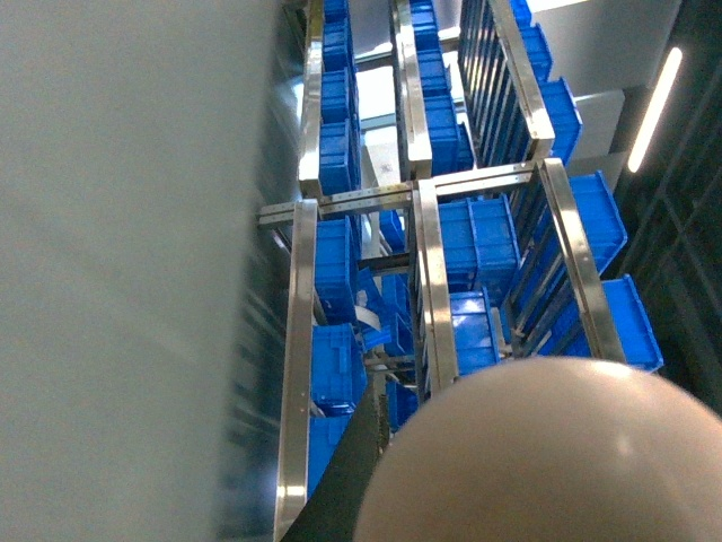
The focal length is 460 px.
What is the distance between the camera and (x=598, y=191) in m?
1.88

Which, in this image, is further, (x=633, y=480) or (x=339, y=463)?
(x=339, y=463)

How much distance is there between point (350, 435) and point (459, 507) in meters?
0.04

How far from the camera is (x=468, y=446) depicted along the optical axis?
0.07m

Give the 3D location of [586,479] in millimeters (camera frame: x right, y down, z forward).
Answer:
(30, 28, 63)

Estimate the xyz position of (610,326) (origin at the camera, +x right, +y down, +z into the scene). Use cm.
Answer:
(83.4, 15.7, 157.8)

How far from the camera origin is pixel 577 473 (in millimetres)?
64

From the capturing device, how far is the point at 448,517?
6.6 cm

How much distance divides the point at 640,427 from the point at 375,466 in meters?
0.04

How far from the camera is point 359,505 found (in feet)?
0.26

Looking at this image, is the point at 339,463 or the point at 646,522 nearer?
the point at 646,522

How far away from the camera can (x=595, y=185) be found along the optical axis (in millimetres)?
1885

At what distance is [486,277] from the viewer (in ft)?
6.35

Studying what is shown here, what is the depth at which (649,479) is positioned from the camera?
62 millimetres

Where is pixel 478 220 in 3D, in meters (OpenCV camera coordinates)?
(0.467, -0.271, 1.992)

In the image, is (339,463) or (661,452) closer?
(661,452)

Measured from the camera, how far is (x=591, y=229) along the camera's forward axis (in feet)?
5.96
